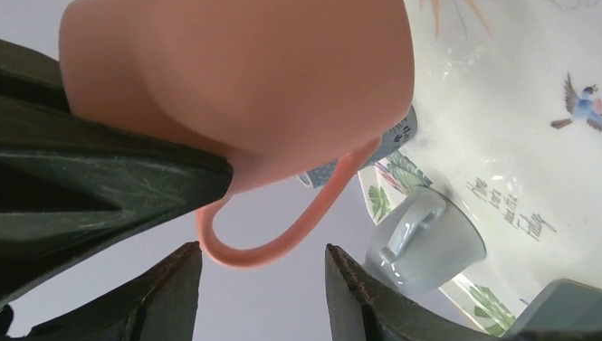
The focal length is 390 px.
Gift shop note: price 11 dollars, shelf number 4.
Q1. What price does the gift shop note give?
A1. 11 dollars

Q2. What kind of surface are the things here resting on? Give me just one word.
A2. Table

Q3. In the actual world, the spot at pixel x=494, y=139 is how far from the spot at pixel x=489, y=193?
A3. I get 0.054 m.

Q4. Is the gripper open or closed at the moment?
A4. It's open

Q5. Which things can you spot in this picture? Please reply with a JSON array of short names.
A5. ["pink cup with a handle", "grey cup with a handle", "white tray with bird and leaf pictures", "dark grey object at the bottom right", "grey object behind the pink cup", "black gripper fingers"]

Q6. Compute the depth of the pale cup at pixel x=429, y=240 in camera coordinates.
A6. The camera is 0.313 m from the pale cup at pixel x=429, y=240.

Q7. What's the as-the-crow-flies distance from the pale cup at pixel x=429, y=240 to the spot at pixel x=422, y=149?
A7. roughly 0.072 m

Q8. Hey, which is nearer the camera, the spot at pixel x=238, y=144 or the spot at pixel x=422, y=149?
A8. It's the spot at pixel x=238, y=144.

